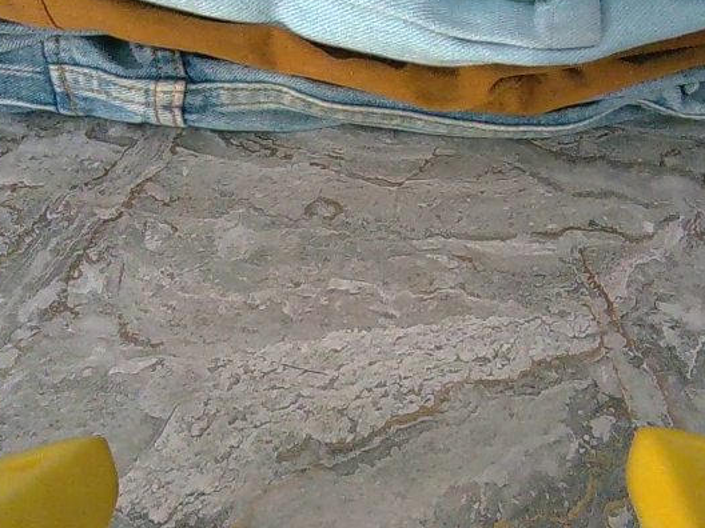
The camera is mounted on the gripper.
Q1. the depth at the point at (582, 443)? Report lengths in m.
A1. 0.147 metres.

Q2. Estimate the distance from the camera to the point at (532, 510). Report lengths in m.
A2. 0.137 metres.

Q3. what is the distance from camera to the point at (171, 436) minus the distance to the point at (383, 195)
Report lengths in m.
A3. -0.055 metres.

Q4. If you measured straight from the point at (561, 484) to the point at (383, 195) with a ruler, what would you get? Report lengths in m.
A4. 0.118 metres.

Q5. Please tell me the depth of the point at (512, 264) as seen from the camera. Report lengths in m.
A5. 0.185 metres.

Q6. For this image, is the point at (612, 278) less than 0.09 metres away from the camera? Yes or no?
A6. No.

